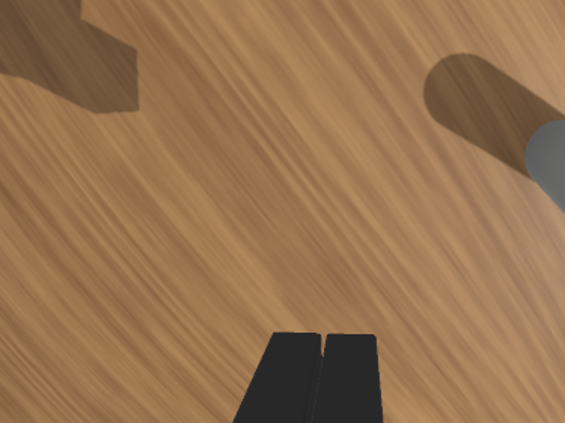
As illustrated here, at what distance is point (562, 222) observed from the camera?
0.657ft

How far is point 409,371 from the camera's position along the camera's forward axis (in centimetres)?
23.5

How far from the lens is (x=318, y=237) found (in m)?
0.22

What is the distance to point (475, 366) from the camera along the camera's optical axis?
0.752 ft

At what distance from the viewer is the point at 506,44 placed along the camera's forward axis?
7.18 inches

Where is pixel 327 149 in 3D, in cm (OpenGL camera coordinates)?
(1.7, 2.4, -20.8)

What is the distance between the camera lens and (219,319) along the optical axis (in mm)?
242

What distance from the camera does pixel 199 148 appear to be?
21.7 cm

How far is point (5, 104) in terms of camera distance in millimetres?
226

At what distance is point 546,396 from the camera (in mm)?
229

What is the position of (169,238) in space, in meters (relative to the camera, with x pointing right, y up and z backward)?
(-0.049, -0.011, -0.232)
